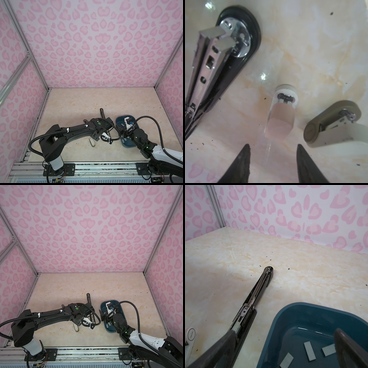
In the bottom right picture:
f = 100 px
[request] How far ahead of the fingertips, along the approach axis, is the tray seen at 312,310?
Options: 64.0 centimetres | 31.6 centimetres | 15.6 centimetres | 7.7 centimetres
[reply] 7.7 centimetres
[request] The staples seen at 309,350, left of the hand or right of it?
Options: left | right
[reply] right
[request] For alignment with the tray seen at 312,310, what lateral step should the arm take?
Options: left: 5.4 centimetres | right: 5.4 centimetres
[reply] right: 5.4 centimetres
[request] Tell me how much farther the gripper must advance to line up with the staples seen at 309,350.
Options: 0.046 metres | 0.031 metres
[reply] 0.046 metres
